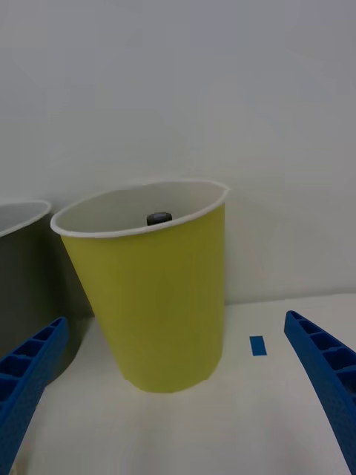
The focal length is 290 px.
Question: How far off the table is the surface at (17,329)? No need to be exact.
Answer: 4 inches.

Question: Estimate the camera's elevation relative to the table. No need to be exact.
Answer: 12 inches.

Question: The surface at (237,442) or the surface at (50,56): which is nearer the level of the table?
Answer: The surface at (237,442).

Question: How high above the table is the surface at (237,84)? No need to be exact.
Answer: 13 inches.

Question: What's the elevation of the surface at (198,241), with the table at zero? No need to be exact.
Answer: 8 inches.

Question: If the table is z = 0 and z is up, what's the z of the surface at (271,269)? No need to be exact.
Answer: 2 inches.

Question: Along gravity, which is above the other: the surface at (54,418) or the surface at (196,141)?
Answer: The surface at (196,141).

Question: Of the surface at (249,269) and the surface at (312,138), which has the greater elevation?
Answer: The surface at (312,138).

